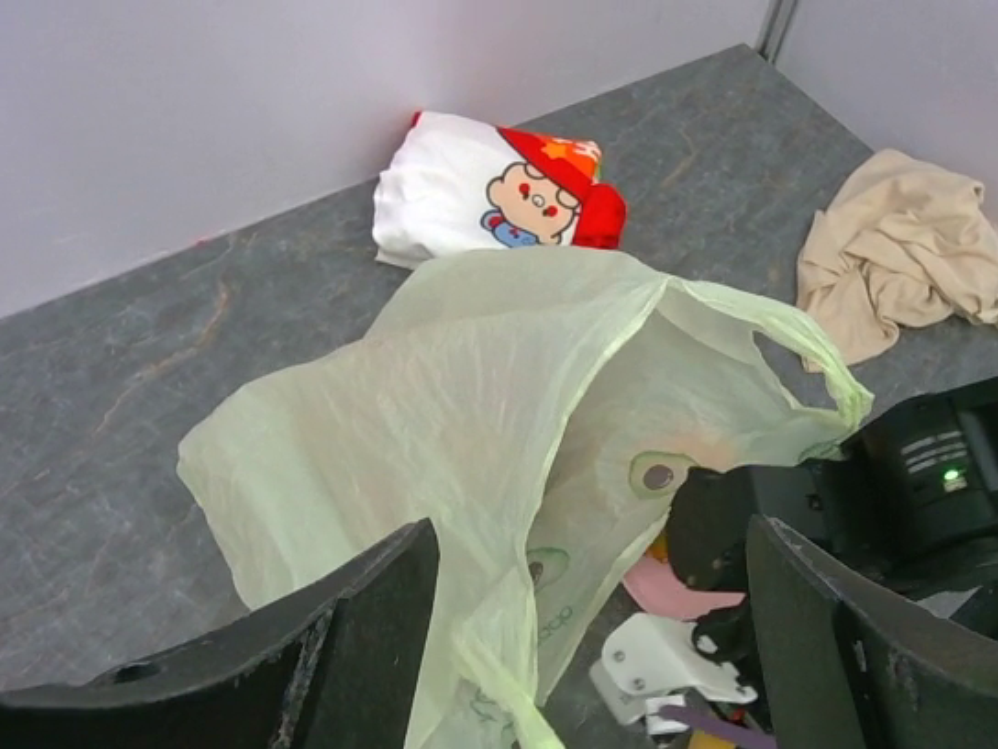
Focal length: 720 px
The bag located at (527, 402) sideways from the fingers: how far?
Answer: The lateral shift required before the jaws line up with the bag located at (527, 402) is 1.5 inches to the left.
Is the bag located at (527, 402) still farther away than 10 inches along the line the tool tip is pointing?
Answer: No.
